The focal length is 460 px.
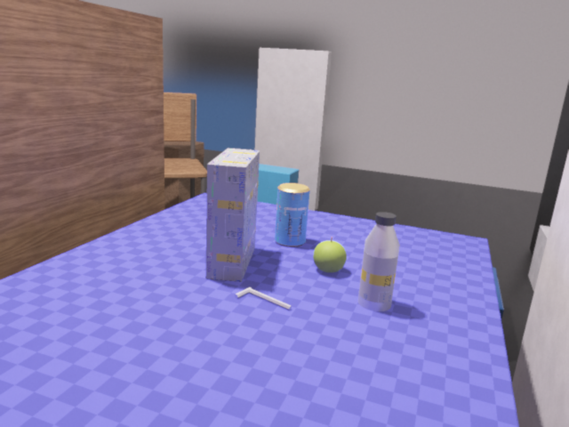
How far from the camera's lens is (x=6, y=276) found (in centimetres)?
91.6

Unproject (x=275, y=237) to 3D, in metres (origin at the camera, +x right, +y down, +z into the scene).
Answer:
(-0.020, 0.050, 0.978)

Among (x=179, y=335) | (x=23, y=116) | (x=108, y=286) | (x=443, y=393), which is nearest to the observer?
(x=443, y=393)

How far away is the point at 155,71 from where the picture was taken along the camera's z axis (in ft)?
4.117

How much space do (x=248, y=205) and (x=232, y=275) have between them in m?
0.121

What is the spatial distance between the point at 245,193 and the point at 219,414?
35.9 centimetres

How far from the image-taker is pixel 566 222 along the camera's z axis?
919mm

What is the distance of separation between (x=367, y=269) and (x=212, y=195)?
0.273 m

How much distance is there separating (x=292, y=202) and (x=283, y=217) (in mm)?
38

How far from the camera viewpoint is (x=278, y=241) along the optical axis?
0.964 metres

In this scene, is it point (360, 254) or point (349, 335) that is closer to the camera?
point (349, 335)

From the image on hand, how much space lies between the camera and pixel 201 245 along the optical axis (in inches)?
36.82

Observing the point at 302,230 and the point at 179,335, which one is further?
the point at 302,230

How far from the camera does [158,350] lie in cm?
58.6

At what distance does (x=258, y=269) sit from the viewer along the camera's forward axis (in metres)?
0.841

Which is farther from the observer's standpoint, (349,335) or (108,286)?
(108,286)

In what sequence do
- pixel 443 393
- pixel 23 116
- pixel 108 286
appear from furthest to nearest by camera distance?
pixel 23 116 → pixel 108 286 → pixel 443 393

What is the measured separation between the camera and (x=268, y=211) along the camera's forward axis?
1.196 meters

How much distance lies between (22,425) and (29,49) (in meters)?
0.714

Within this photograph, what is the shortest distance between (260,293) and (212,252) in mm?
110

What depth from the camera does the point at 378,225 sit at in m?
0.700

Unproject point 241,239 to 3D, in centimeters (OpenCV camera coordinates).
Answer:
(-7.1, 4.3, 76.6)

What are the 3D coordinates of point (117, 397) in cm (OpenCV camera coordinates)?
(-17.9, 19.8, 49.9)
